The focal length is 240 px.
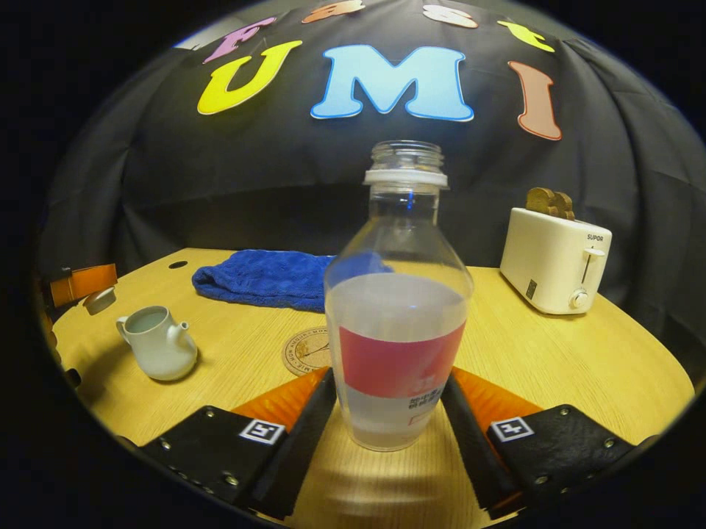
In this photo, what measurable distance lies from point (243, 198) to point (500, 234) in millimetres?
617

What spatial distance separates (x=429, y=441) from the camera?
110 millimetres

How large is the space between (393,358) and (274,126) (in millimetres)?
586

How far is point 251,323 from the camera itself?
274 millimetres

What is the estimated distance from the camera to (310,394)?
4.05 inches

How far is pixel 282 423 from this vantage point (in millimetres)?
76

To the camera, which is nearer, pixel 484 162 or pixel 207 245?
pixel 484 162

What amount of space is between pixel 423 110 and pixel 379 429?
0.56 metres

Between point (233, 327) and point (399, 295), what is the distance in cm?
27.0

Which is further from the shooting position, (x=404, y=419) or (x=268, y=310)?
(x=268, y=310)

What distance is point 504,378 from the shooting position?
160 mm

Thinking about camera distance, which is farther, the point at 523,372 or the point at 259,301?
the point at 259,301

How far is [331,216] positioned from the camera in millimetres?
500

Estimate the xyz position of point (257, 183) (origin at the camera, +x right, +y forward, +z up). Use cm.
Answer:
(-23.7, 50.5, 22.1)

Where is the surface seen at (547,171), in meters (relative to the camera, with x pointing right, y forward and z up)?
(0.425, 0.353, 0.249)

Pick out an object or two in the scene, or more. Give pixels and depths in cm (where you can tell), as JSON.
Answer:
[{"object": "white toaster", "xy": [554, 258], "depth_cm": 22.3}, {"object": "lid", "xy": [99, 300]}, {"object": "bottle", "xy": [396, 316], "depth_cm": 6.5}, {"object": "table", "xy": [560, 367], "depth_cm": 14.7}, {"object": "teapot", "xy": [156, 342]}, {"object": "coaster", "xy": [307, 351], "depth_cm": 21.7}]

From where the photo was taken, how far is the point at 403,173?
0.07 metres

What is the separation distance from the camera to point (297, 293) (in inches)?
12.05
